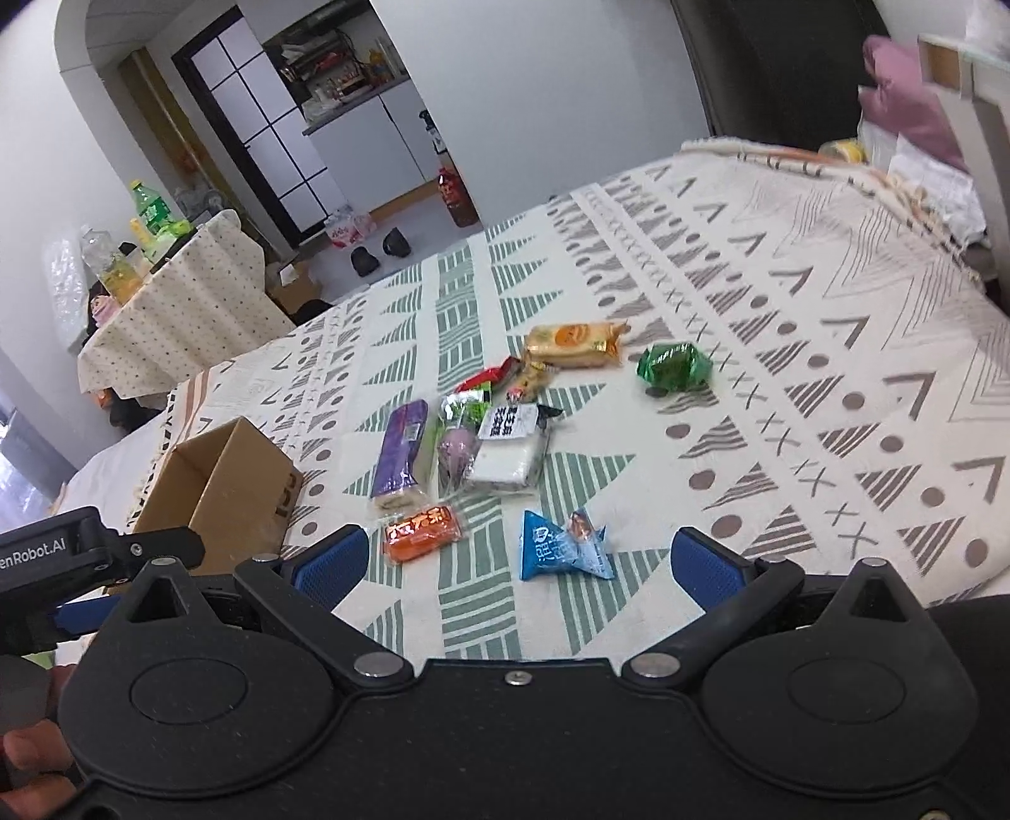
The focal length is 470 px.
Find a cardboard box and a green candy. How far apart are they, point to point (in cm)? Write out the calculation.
Cardboard box: at (226, 485), depth ≈ 34.8 cm
Green candy: at (678, 368), depth ≈ 32.2 cm
Difference in the image plane ≈ 37.8 cm
Depth difference = 34.8 - 32.2 = 2.6 cm
Total distance = sqrt(difference in the image plane^2 + depth difference^2) = sqrt(37.8^2 + 2.6^2) = 37.9 cm
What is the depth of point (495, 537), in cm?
31.6
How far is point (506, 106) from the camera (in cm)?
132.7
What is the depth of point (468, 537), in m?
0.326
